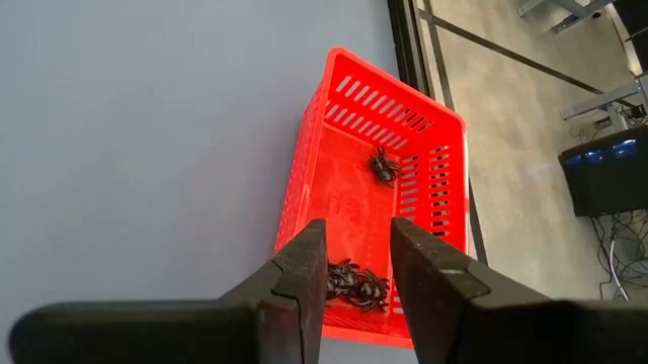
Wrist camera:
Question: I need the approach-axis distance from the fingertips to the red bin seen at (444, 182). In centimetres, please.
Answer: Approximately 11.7 cm

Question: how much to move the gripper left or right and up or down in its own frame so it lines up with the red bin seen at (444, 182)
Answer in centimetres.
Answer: 7.3 cm right; 2.5 cm down

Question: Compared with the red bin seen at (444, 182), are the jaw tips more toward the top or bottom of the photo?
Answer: Bottom

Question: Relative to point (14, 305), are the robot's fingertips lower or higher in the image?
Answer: Higher

